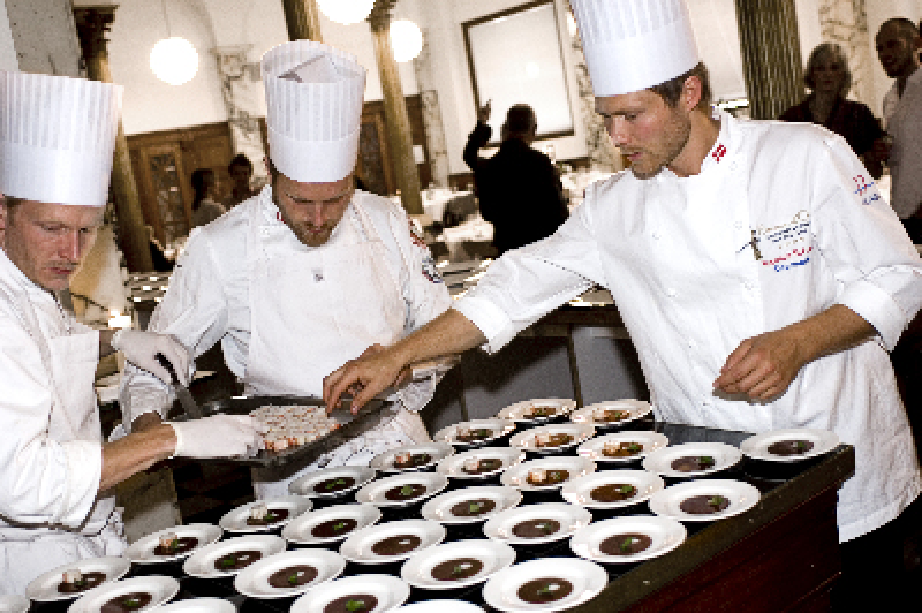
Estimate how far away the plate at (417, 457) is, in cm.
242.1
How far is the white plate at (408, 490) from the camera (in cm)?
221.8
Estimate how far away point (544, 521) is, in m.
1.908
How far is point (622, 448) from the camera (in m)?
2.252
